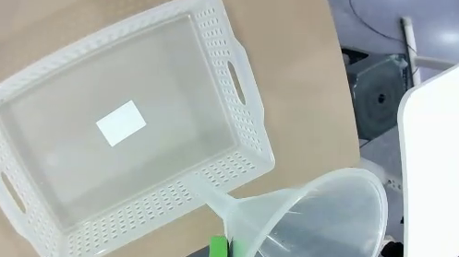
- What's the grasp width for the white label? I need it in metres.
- 0.04 m.
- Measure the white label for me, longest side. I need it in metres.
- 0.05 m.
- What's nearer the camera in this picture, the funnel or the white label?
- The funnel.
